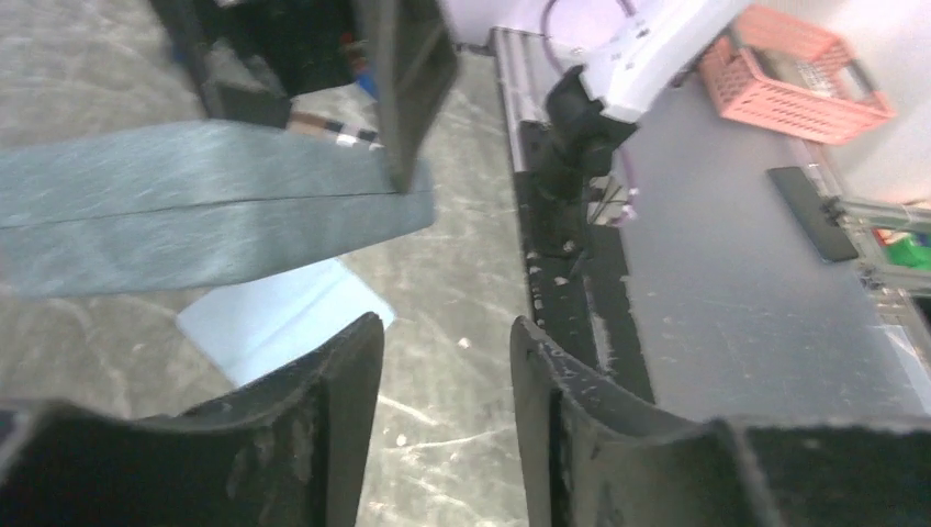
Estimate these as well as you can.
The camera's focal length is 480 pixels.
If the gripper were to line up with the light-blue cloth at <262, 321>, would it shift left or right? The light-blue cloth at <262, 321>? left.
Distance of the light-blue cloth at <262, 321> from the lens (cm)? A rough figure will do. 42 cm, roughly.
